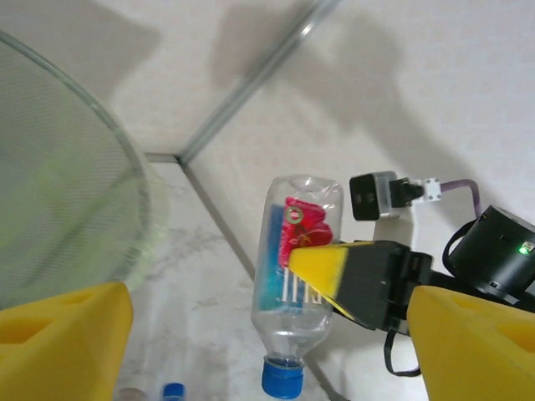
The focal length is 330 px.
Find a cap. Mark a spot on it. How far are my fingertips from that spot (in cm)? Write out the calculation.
Where the fingertips would meet: pixel (269, 301), depth ≈ 9.5 cm
Cap: pixel (281, 379), depth ≈ 23.0 cm
Ahead = object depth − fingertip depth = 23.0 − 9.5 = 13.5 cm
Right of the fingertips ≈ 1.0 cm
Down from the fingertips ≈ 9.8 cm
Distance = √(ahead² + right² + down²) = √(13.5² + 1.0² + 9.8²) = 16.7 cm
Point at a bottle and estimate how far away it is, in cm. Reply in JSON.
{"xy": [290, 315], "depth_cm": 23.0}
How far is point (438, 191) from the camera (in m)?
0.269
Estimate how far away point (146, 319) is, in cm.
50.5
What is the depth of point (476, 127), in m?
0.585
